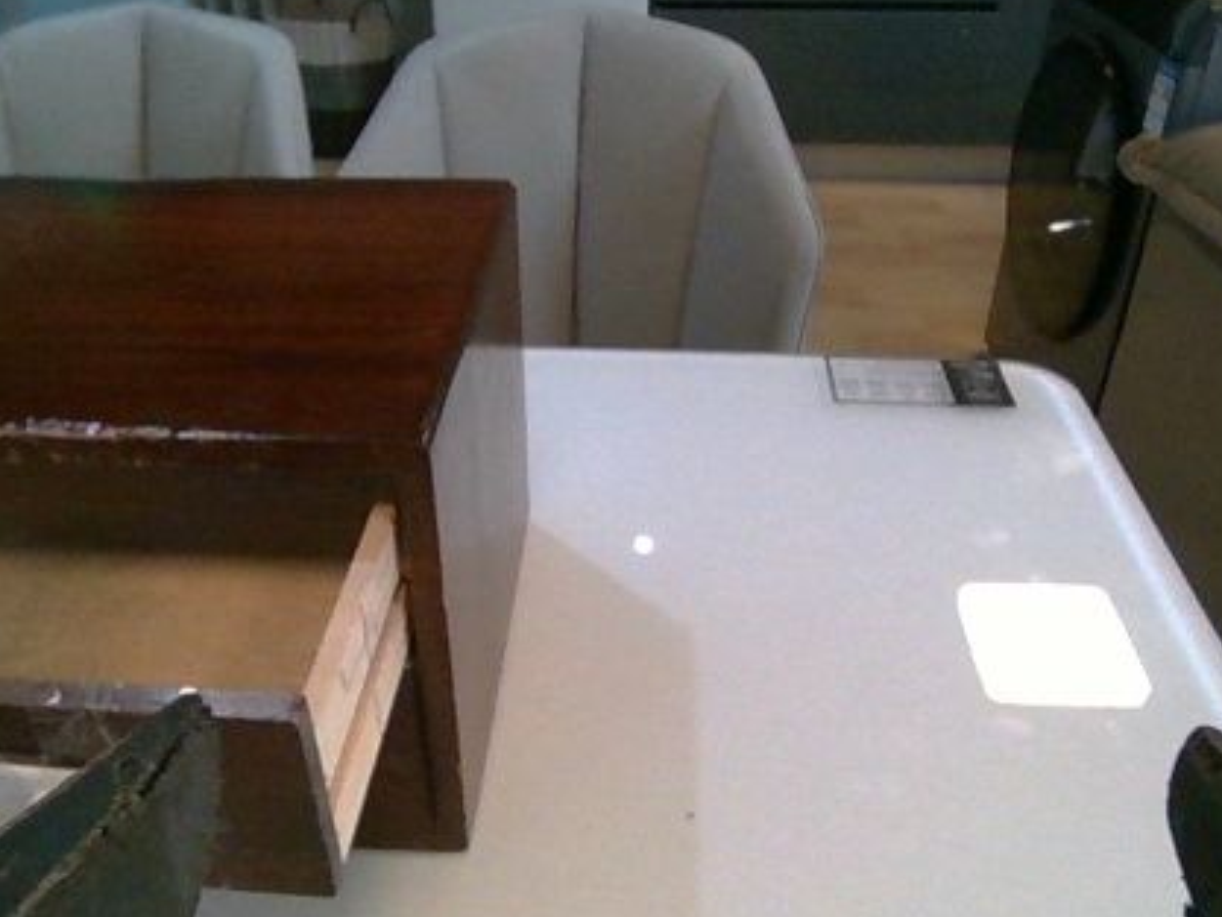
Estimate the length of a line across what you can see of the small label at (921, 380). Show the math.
Real size ≈ 13.1 cm
Endpoints: (830, 380), (1003, 380)
Size in the image = 1003 − 830 = 173 px
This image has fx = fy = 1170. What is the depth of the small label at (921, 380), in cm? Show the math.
Distance from the camera = focal length × real size ÷ size in the image = 1170 × 13.1 ÷ 173 = 88.6 cm
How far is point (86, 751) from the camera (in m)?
0.317
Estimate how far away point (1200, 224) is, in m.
1.494
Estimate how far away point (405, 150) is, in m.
1.042
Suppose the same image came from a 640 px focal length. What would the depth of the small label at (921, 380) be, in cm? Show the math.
Distance from the camera = focal length × real size ÷ size in the image = 640 × 13.1 ÷ 173 = 48.5 cm
